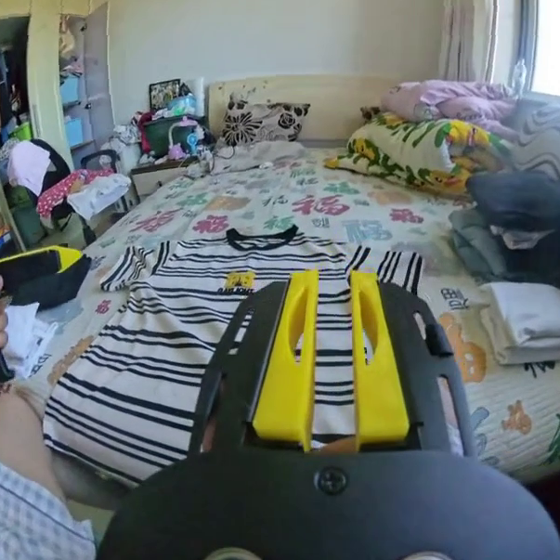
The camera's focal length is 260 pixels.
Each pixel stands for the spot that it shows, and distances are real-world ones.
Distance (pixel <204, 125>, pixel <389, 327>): 235.5 cm
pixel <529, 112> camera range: 62.7 cm
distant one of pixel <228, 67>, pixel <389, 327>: Pixel <228, 67>
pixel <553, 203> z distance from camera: 36.3 cm
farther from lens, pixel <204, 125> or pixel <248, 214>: Pixel <204, 125>
